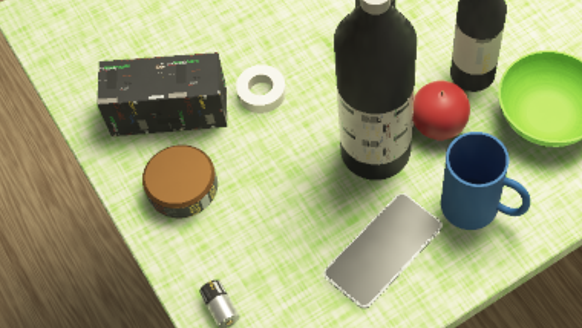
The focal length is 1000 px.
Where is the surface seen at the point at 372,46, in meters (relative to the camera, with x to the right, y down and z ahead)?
(0.083, -0.119, 1.011)

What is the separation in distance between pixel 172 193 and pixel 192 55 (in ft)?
0.568

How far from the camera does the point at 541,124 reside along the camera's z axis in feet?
4.090

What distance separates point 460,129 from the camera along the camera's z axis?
3.989 ft

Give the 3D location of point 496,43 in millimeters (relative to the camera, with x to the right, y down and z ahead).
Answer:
(250, -147, 1201)

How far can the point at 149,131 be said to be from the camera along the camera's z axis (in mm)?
1281

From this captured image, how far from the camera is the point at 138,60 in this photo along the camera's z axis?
4.101 ft

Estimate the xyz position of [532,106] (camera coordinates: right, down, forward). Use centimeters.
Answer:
(30.9, -7.4, 126.1)

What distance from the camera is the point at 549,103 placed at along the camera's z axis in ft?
4.138

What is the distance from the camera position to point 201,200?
3.949 ft

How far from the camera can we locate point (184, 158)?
1.226m

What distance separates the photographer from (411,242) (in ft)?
3.865

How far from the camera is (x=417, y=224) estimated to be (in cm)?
118.9
